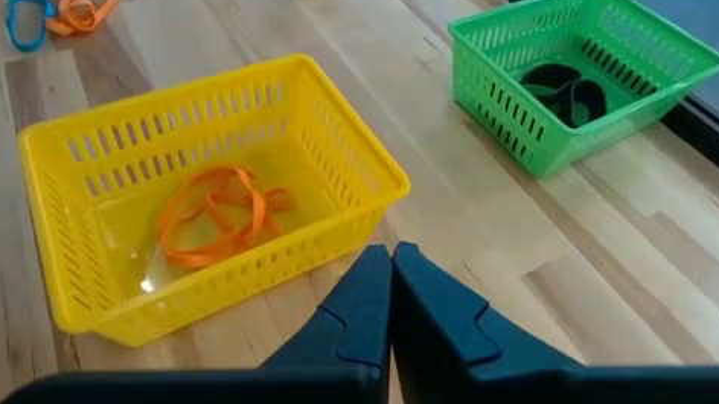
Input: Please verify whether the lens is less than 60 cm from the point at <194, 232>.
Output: yes
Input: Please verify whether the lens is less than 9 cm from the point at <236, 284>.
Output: no
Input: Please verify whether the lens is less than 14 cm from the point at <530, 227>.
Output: no
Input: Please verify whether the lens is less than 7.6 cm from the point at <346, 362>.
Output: yes
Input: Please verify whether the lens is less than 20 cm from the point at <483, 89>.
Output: no
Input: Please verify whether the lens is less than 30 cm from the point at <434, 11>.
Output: no
